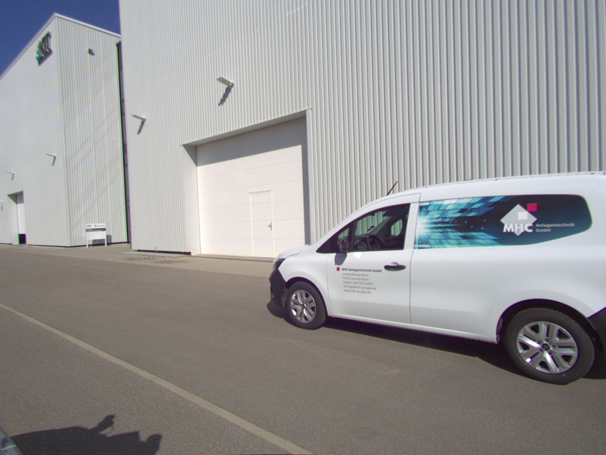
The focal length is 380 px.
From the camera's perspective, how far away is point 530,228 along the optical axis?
11.5 feet

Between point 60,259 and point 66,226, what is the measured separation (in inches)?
290

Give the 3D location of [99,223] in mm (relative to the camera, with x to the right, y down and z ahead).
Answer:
(-13762, -260, 24660)

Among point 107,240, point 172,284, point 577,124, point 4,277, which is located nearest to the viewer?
point 577,124

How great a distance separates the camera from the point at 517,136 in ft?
25.2

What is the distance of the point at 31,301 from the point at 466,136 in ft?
32.9

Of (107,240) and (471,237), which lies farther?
(107,240)

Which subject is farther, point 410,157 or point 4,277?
point 4,277

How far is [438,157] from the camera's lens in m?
8.67

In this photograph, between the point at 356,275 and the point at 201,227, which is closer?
the point at 356,275

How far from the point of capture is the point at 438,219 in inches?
158

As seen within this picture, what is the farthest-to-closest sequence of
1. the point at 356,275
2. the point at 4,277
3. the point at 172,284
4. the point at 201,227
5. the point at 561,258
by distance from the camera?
the point at 201,227 > the point at 4,277 > the point at 172,284 > the point at 356,275 > the point at 561,258

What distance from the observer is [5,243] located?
33.1m

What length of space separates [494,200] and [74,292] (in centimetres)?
887

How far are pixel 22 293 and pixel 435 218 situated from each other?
9660 millimetres

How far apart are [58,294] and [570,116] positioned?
11.3 meters

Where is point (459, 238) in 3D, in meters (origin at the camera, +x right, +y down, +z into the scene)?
(1.55, 0.11, 3.87)

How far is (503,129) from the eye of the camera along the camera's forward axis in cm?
785

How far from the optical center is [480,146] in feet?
26.7

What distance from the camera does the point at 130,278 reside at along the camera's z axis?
10.2 metres

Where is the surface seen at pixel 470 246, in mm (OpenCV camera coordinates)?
(1615, 181, 3787)

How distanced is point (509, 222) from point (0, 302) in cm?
981

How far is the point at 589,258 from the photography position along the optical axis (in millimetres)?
3196
